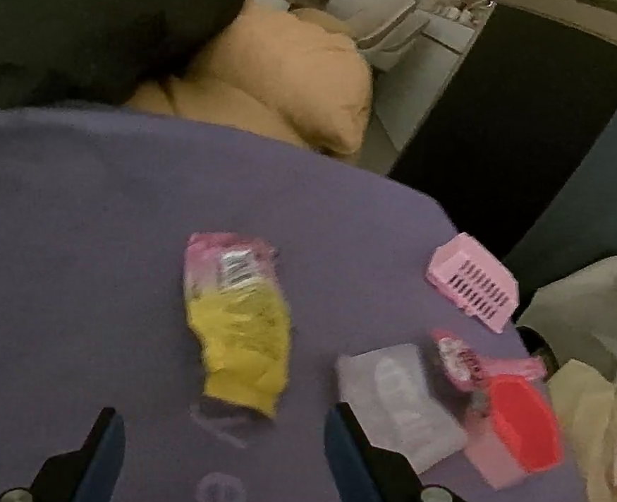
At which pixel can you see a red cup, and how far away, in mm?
(520, 436), 225 mm

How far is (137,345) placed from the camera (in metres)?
0.186

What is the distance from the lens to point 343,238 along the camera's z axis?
0.340 metres

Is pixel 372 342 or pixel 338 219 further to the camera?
pixel 338 219

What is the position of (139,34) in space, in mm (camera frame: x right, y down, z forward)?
(-156, -224, 376)

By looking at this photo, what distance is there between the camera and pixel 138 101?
44.2 centimetres

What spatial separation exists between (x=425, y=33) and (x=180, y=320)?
3108mm

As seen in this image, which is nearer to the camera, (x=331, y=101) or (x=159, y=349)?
(x=159, y=349)

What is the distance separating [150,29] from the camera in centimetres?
39.5

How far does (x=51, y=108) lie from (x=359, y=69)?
0.373 m

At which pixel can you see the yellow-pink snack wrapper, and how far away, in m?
[237,330], 0.181 m

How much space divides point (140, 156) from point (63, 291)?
15.2cm

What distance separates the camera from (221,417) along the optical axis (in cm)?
17.7

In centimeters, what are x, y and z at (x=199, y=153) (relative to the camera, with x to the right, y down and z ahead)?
(-8.8, -8.2, 34.6)

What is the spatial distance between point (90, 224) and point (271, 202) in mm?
143

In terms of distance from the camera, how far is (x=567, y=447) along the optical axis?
27.9 centimetres

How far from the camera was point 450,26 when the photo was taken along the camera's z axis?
2.510m

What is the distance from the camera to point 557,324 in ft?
1.844

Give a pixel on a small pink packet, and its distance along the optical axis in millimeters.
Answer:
(460, 357), 262 millimeters

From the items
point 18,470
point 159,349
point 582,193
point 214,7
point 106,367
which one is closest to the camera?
point 18,470

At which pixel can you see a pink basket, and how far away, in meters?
(474, 281), 0.337 meters
